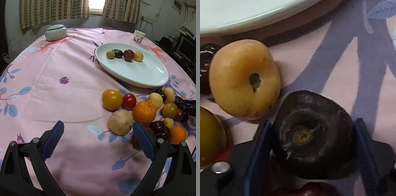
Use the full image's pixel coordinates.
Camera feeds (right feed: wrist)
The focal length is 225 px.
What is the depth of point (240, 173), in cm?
7.7
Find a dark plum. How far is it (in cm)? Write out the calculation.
Pixel: (313, 140)
Opposite edges: (274, 135), (355, 134)
Size in the image = √((355 - 274)² + (135 - 134)²) = 81 px
Actual size ≈ 4.1 cm
Distance from the camera = focal length · actual size / size in the image = 225 · 4.1 / 81 = 11.4 cm
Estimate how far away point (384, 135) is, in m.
0.12
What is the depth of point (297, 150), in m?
0.10
